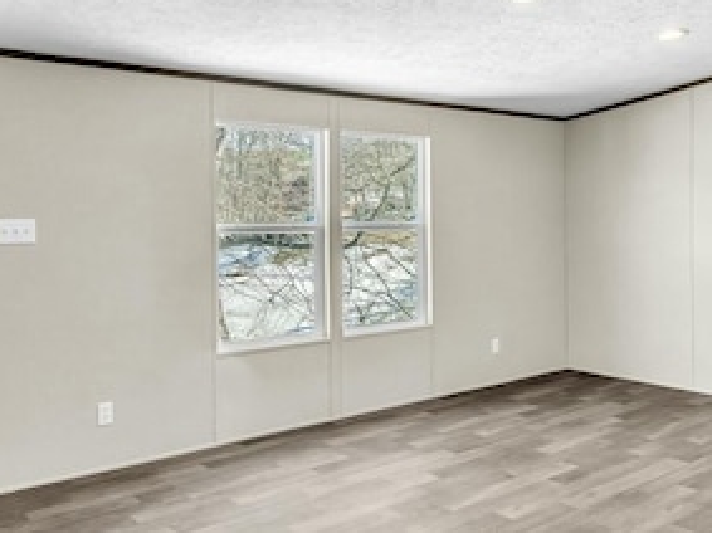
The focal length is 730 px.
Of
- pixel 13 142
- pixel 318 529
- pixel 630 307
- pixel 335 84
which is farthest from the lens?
pixel 630 307

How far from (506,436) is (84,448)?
241 cm

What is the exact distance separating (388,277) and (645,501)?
8.58 feet

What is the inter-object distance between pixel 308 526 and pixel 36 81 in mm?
2680

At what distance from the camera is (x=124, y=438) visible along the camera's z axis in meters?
4.43

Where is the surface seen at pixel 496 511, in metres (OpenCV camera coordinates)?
(0.67, 1.15, 3.41)

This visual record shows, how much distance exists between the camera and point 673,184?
17.8ft

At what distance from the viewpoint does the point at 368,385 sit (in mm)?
5301

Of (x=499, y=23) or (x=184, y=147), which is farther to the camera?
(x=184, y=147)

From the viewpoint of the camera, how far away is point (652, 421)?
15.3 ft

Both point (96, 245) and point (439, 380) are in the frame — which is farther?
point (439, 380)

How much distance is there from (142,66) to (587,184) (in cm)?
372

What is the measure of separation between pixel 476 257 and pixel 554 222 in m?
1.01

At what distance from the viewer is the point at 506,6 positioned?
348 cm

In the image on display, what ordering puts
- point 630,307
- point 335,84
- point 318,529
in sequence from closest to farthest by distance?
1. point 318,529
2. point 335,84
3. point 630,307

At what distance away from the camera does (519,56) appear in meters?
4.33

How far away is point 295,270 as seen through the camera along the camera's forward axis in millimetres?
5056

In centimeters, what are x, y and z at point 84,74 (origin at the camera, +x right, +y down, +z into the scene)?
(-144, -106, 426)

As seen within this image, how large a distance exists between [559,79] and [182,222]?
8.73ft

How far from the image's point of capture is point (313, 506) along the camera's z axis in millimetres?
3654

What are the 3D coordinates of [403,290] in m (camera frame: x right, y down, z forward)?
(0.39, 0.18, 5.57)

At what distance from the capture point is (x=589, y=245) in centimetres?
620

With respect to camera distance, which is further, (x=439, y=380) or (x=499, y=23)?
(x=439, y=380)
